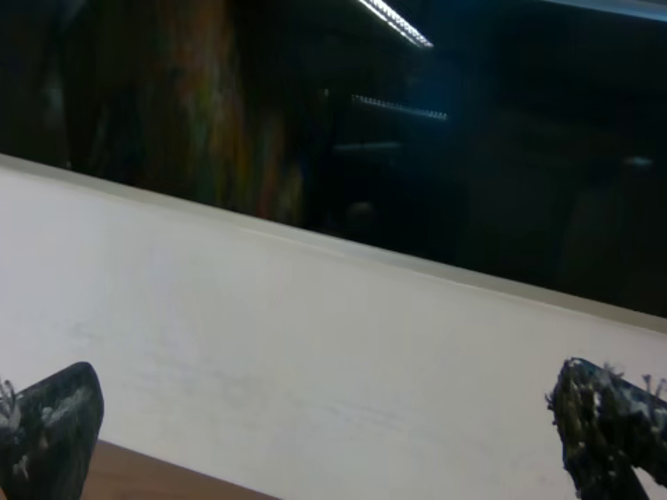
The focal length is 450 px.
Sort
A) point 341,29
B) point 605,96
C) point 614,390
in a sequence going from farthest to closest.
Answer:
point 341,29, point 605,96, point 614,390

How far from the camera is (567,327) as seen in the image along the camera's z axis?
61.3 cm

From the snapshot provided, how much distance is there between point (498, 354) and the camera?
2.018 ft

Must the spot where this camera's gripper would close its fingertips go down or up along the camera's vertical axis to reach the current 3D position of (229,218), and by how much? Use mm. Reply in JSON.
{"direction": "up", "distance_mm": 80}

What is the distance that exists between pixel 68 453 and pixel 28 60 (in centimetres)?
81.1

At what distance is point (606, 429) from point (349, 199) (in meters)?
0.581

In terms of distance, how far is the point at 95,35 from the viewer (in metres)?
0.672

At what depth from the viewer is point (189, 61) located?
663 millimetres

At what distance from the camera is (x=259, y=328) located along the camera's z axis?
2.086 ft

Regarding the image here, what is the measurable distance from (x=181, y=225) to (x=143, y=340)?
0.177 m

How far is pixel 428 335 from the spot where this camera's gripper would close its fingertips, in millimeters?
549

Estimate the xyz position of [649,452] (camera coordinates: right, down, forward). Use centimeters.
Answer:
(4.7, 3.0, 6.8)

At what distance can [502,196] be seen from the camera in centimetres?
62.2

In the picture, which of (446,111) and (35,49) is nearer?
(446,111)

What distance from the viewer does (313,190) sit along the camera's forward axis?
65.3 cm

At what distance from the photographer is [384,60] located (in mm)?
628

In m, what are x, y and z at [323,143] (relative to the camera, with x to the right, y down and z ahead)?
(-0.016, -0.153, 0.650)

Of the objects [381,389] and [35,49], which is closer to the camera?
[381,389]

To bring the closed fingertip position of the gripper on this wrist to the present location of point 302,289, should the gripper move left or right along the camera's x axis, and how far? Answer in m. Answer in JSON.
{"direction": "left", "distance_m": 0.041}

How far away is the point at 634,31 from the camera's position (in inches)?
21.04

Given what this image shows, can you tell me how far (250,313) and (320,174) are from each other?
0.730 ft

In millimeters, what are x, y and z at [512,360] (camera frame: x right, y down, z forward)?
(239, 149, 613)

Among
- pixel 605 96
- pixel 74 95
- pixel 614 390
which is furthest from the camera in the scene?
pixel 74 95

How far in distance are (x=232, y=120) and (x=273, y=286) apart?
0.254 m

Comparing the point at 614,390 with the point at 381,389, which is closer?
the point at 614,390

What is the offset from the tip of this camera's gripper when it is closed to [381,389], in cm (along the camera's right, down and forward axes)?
(6.8, 15.6, 52.4)

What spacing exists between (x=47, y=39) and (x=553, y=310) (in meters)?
0.848
